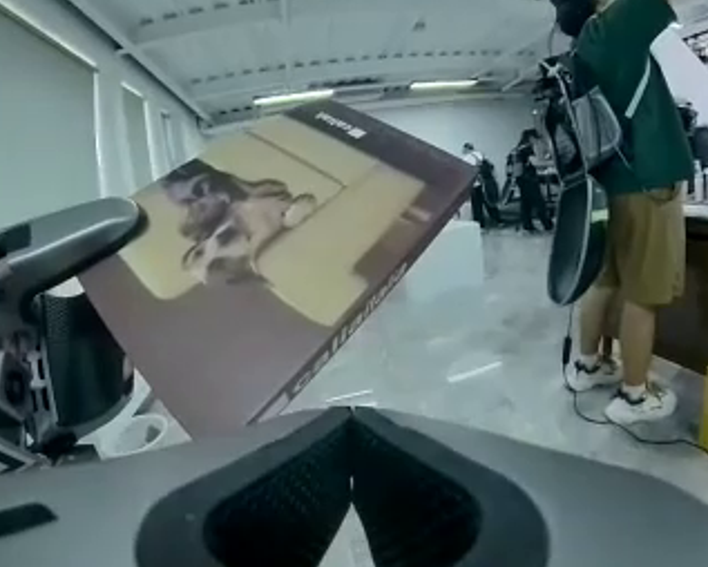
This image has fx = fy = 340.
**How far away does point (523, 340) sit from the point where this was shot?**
About 1.86 m.

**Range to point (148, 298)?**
About 0.16 m.

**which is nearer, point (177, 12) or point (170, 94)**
Point (177, 12).

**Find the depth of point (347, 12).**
About 2.52 m.

